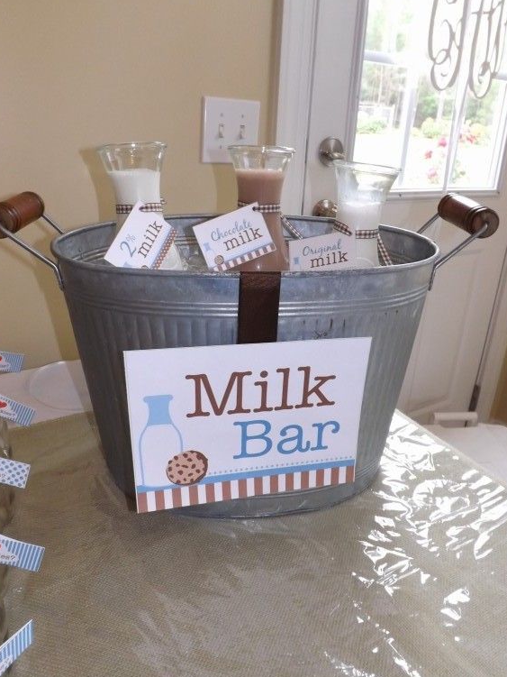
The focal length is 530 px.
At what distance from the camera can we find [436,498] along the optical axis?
22.9 inches

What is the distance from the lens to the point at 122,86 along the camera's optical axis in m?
0.88

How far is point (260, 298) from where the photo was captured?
0.43 m

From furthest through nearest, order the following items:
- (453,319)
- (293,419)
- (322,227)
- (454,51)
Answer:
(453,319) > (454,51) > (322,227) > (293,419)

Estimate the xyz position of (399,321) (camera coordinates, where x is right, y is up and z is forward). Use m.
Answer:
(0.14, 0.02, 0.51)

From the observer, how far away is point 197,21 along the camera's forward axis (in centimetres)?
90

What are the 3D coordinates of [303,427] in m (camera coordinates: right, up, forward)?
(0.05, -0.08, 0.49)

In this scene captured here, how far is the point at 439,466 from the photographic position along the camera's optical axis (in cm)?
64

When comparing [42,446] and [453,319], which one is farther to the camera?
[453,319]

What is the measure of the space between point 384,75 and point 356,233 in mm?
868

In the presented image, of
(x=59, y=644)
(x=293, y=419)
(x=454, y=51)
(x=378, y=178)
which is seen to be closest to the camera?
(x=59, y=644)

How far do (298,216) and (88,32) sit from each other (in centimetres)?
47

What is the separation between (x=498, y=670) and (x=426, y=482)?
231mm

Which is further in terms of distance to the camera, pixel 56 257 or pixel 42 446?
pixel 42 446

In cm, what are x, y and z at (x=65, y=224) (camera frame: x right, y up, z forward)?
(-32, 19, 91)

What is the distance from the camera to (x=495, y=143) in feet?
5.09

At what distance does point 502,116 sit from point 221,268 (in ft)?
4.38

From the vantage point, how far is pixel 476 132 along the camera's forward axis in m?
1.49

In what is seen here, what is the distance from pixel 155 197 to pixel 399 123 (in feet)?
3.19

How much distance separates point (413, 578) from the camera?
0.47 meters

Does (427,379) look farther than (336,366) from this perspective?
Yes

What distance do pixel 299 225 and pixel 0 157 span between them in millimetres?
488

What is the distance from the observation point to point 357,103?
3.80ft
